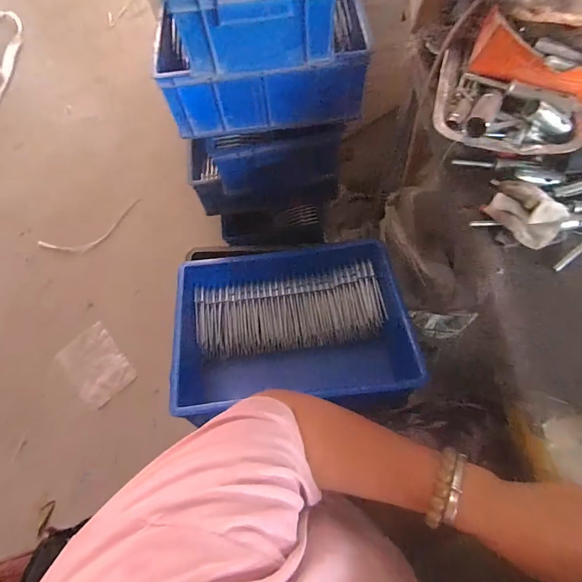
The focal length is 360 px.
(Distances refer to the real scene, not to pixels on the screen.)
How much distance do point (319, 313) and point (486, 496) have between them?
435 millimetres

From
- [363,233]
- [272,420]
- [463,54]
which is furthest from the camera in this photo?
[363,233]

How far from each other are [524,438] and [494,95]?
1.377 ft

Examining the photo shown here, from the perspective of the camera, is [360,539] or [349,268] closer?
[360,539]

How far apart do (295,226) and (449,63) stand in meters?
0.592

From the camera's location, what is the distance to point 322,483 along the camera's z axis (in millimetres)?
344

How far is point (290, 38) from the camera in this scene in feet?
1.906

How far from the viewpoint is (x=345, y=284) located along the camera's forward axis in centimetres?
70.2

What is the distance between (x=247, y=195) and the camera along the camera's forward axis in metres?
0.991

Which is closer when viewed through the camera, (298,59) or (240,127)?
(298,59)

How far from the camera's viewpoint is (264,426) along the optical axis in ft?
1.034

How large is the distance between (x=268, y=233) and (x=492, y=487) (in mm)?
847

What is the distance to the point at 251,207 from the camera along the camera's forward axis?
101.0 cm

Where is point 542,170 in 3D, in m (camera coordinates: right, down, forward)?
(0.350, -0.167, 0.494)

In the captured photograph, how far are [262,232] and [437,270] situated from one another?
50.3 centimetres

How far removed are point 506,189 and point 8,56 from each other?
2219 mm

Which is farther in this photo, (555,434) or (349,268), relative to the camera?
(349,268)

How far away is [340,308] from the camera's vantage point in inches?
27.98

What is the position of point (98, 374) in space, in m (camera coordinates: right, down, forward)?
(-0.561, 0.245, 1.037)

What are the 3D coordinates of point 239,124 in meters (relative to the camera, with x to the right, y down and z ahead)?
(-0.107, -0.347, 0.741)

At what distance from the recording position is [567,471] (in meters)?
0.343

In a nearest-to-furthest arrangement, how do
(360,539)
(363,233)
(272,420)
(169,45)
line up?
(272,420), (360,539), (169,45), (363,233)

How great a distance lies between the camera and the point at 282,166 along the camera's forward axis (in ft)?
3.161
